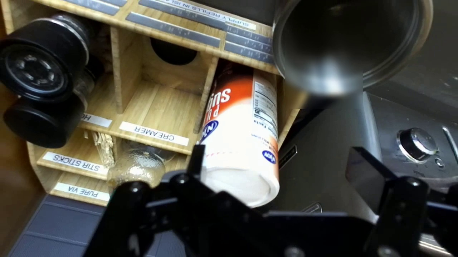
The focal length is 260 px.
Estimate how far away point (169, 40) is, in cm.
25.3
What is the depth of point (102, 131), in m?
0.31
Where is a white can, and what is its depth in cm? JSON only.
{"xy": [239, 138], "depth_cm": 21.9}
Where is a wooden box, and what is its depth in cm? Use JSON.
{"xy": [150, 95], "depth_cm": 36.1}
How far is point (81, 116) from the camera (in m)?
0.28
